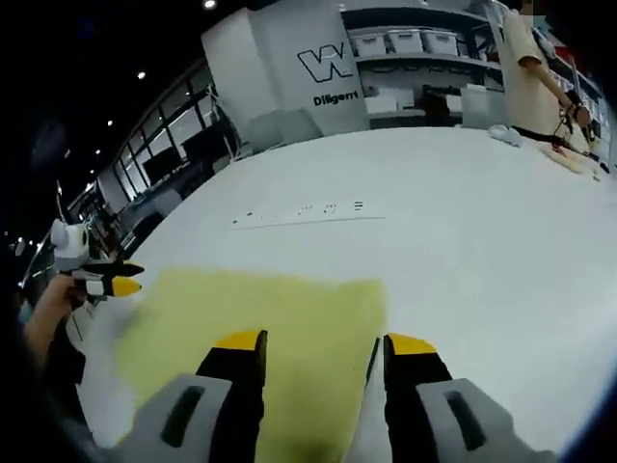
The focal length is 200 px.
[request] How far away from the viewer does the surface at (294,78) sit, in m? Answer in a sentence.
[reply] The surface at (294,78) has a depth from the camera of 1.790 meters.
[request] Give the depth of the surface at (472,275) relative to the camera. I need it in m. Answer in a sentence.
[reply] As far as I can tell, the surface at (472,275) is 0.152 meters from the camera.
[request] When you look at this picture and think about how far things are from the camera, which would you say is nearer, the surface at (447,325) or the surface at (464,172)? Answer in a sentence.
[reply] In the depth comparison of the surface at (447,325) and the surface at (464,172), the closer one is the surface at (447,325).
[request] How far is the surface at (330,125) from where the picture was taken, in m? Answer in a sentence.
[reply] The surface at (330,125) has a depth from the camera of 2.130 meters.
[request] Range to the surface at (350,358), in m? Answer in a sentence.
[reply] The distance between the lens and the surface at (350,358) is 0.132 meters.
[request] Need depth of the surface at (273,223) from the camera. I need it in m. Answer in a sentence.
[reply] The distance from the camera to the surface at (273,223) comes out to 0.318 meters.
